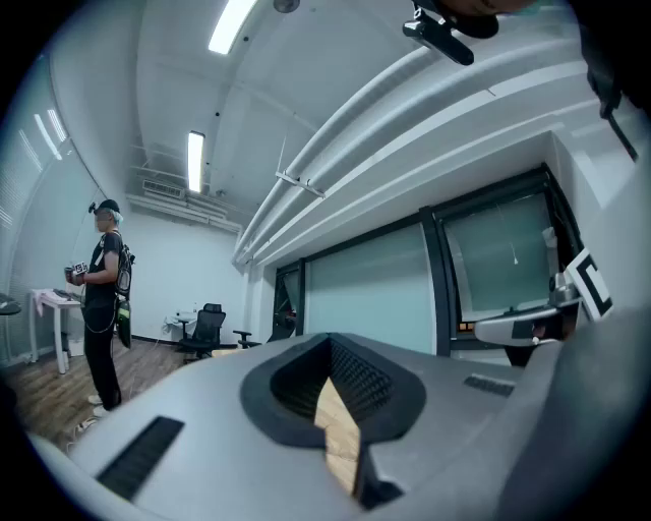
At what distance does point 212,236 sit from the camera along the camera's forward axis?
2797mm

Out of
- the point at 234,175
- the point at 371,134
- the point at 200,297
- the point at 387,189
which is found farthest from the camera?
the point at 200,297

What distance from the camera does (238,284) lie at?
295.0 cm

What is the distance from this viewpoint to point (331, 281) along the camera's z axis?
5.433ft

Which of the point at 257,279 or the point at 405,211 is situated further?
the point at 257,279

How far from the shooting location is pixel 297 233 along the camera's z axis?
178.1 centimetres

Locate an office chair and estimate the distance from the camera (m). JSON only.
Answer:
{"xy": [209, 329], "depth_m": 1.957}

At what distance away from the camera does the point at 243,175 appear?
214.5 centimetres

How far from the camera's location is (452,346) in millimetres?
636

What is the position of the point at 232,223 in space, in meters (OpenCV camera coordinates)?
(-1.935, -0.709, 2.822)

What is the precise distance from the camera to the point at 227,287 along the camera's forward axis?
9.156 ft

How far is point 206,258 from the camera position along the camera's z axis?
2.655 meters

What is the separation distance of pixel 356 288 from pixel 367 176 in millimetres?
928

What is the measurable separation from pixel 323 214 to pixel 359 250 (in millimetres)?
481

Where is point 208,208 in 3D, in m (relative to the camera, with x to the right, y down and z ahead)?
(-2.340, -0.983, 2.504)

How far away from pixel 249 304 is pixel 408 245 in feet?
9.477

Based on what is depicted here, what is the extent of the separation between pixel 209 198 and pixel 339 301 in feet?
9.996

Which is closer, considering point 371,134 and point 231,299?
point 371,134
